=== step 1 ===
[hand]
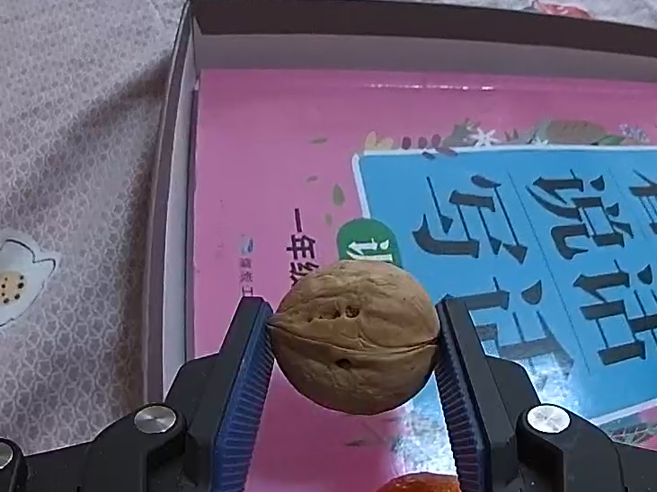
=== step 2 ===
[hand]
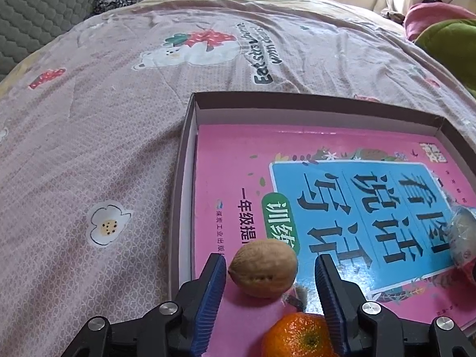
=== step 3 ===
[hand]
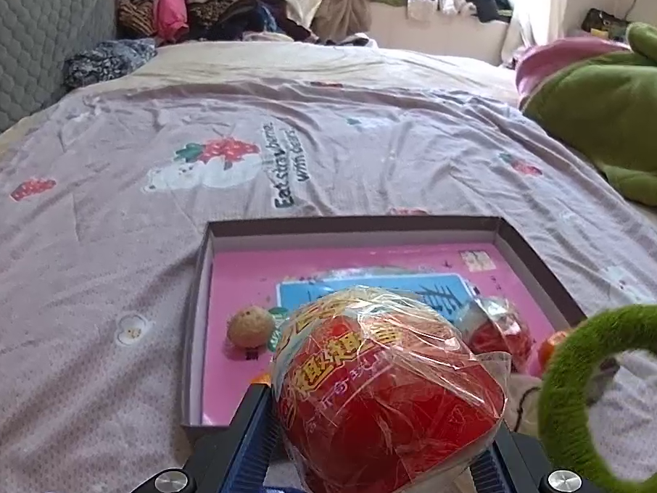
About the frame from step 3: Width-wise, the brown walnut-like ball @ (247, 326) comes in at 0.036 m.
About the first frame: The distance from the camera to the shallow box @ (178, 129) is 0.178 m.
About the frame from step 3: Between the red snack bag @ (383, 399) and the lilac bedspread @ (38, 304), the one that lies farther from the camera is the lilac bedspread.
